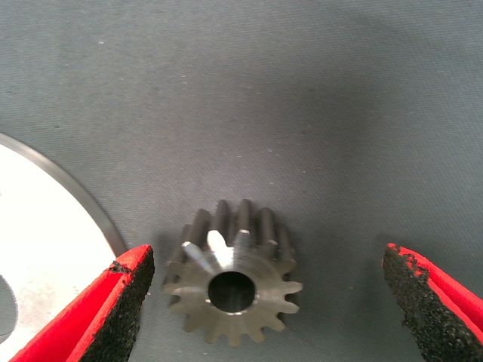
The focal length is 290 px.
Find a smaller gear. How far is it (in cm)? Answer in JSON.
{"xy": [232, 280], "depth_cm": 9.0}
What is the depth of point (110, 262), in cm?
10.5
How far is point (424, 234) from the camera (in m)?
0.108
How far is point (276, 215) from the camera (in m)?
0.107
